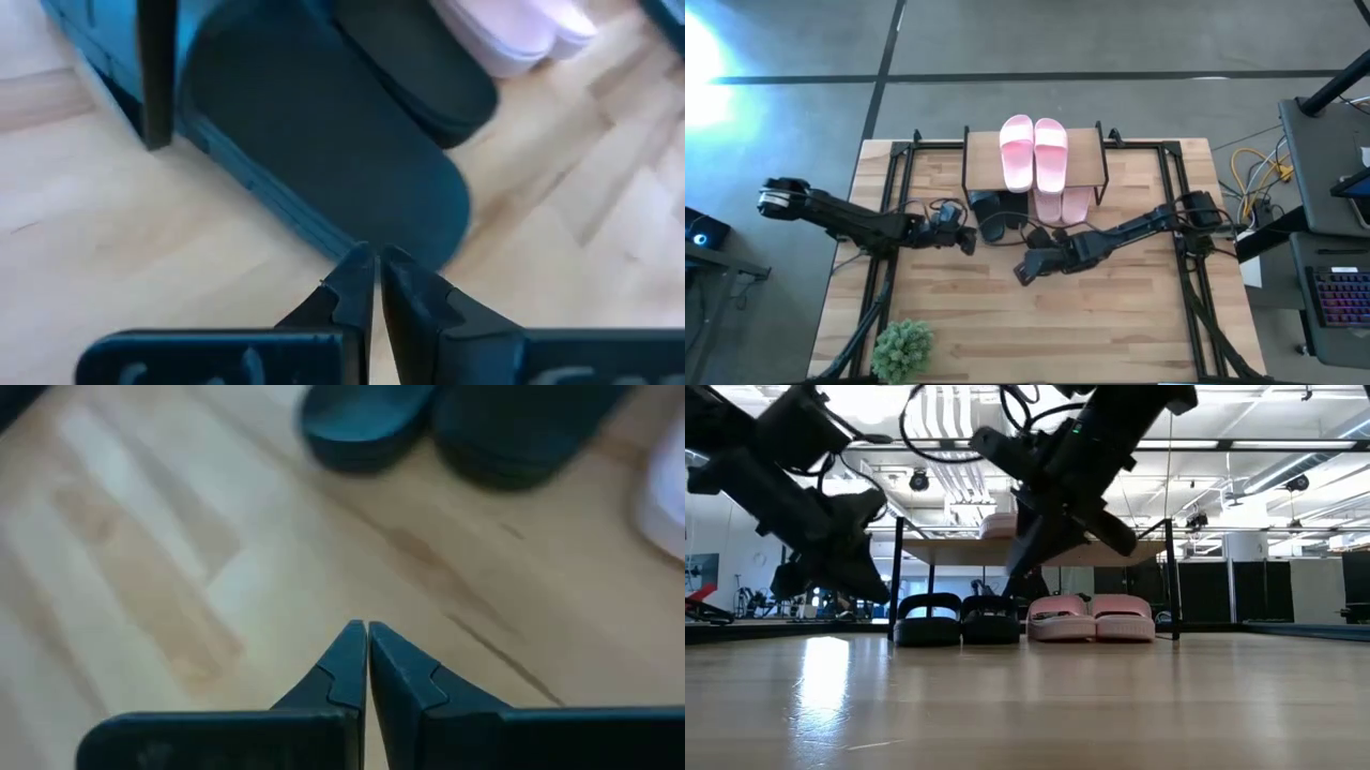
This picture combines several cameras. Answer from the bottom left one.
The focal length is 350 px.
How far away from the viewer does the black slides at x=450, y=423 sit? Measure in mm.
181 millimetres
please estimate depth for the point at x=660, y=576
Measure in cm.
16.1 centimetres
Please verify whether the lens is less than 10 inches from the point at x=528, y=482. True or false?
True
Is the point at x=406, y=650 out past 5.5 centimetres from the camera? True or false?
True
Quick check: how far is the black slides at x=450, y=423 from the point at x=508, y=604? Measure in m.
0.098 metres
